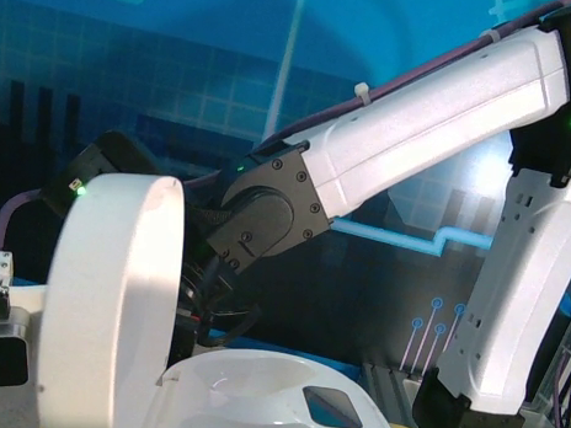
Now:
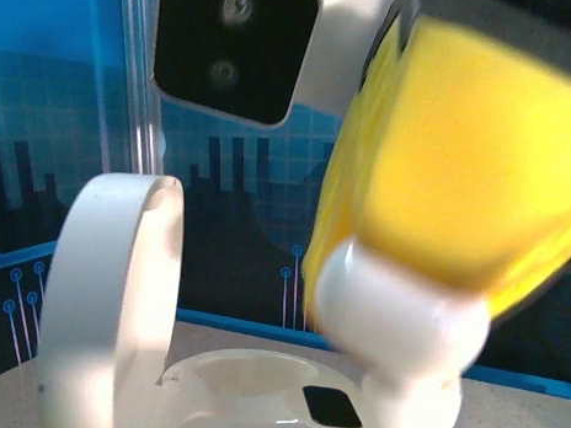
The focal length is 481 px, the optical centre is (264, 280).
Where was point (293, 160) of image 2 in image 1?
[105, 125]
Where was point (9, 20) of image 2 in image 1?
out of view
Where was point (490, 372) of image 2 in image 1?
[268, 347]
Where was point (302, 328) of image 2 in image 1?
hidden
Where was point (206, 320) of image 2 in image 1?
out of view
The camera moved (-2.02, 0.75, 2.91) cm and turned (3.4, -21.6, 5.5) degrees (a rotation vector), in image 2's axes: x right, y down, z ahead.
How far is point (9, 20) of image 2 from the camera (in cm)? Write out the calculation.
In image 1: out of view, so can't triangulate
Estimated depth ≈ 57.8 cm
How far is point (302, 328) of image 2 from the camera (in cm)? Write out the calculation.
In image 1: hidden, so can't triangulate
Estimated depth ≈ 79.3 cm
